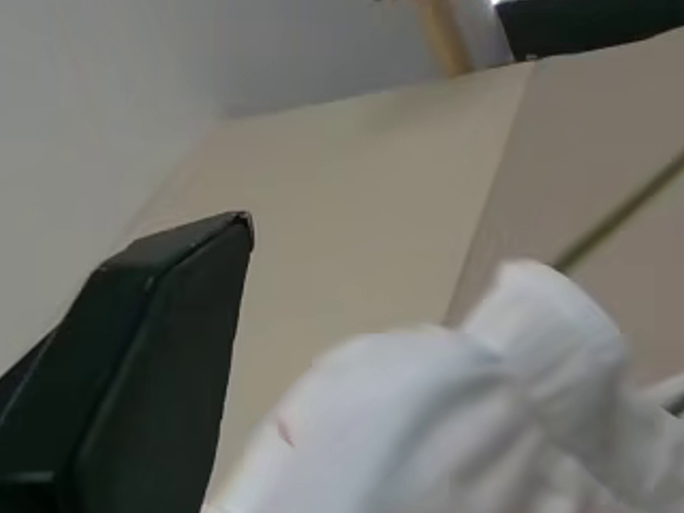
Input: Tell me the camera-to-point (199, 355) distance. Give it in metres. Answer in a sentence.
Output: Point (199, 355) lies at roughly 0.086 m from the camera.
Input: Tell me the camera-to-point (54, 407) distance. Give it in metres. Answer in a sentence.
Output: Point (54, 407) lies at roughly 0.068 m from the camera.
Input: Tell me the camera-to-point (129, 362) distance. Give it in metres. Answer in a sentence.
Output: Point (129, 362) lies at roughly 0.071 m from the camera.
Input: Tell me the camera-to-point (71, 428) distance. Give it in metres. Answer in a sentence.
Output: Point (71, 428) lies at roughly 0.066 m from the camera.
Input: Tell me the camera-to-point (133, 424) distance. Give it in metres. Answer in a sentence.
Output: Point (133, 424) lies at roughly 0.071 m from the camera.
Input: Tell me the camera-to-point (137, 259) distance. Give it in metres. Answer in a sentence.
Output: Point (137, 259) lies at roughly 0.084 m from the camera.
